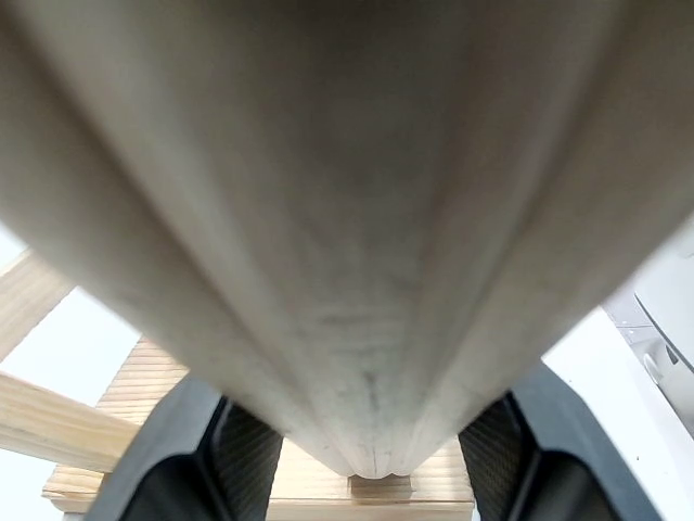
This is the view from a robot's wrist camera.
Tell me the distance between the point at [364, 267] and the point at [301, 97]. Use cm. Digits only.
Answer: 1.9
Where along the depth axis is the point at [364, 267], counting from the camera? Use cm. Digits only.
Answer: 3.9
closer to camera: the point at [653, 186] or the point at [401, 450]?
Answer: point at [653, 186]
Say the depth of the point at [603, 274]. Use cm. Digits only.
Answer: 4.2
